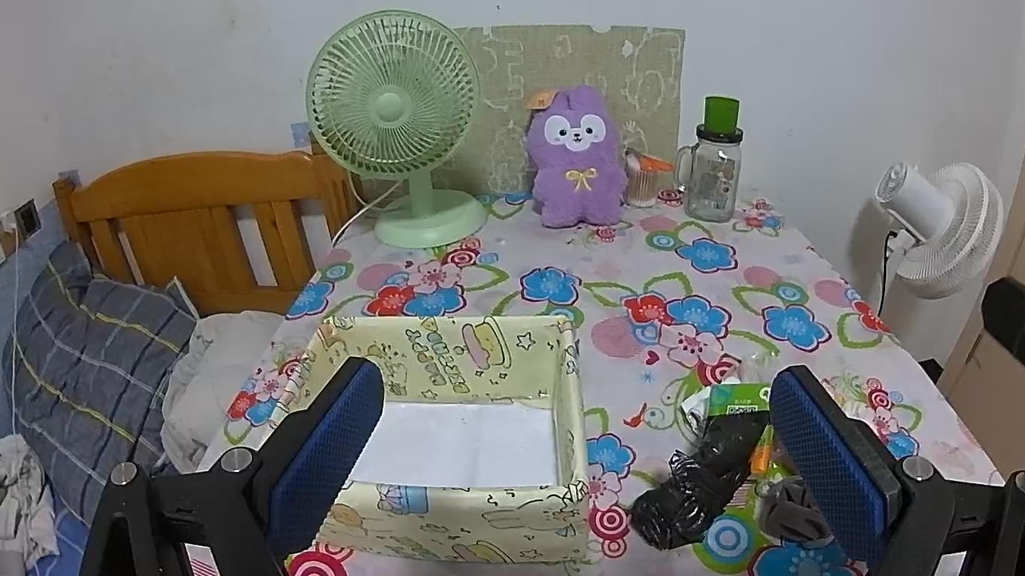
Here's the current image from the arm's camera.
Input: Is the wooden headboard at pixel (x=174, y=206) to the right of the purple plush toy or to the left of it, in the image?
Output: Left
Input: Is the purple plush toy narrow enough to fit between gripper fingers that open to 6 cm? Answer yes or no.
Output: No
Input: The wooden headboard at pixel (x=174, y=206) is the destination. Which way should the green desk fan be pushed: left or right?
Output: Left
Input: Look at the pale yellow fabric box at pixel (x=431, y=360). Is the wooden headboard at pixel (x=174, y=206) farther from the camera than that, or closer?
Output: Farther
Input: The spot occupied by the pale yellow fabric box at pixel (x=431, y=360) is where the purple plush toy at pixel (x=570, y=138) needs to end up; what move in the camera's left/right, up/down and forward/back directions gets it there?
Output: Left by 10.6 cm, down by 23.3 cm, back by 33.2 cm
